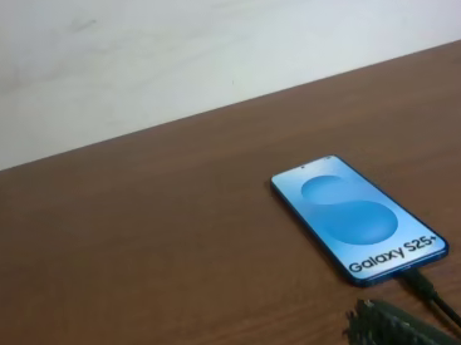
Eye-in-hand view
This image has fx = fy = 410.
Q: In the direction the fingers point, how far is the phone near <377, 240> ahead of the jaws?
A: In the pointing direction, the distance still to close between the jaws and the phone near <377, 240> is 18.6 centimetres.
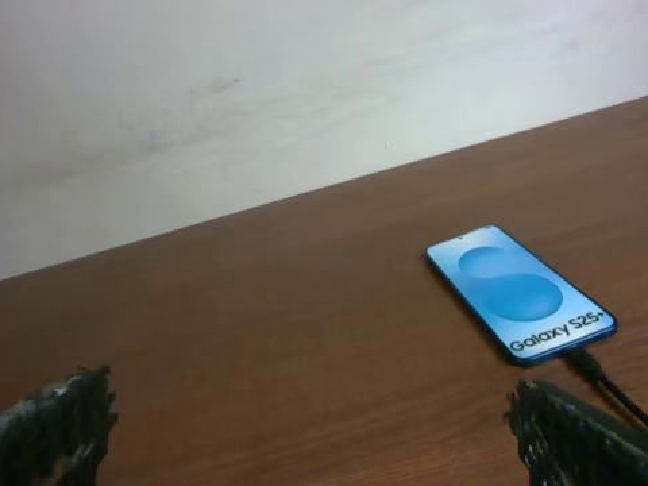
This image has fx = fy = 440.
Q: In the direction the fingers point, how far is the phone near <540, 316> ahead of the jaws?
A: In the pointing direction, the distance still to close between the jaws and the phone near <540, 316> is 18.6 centimetres.
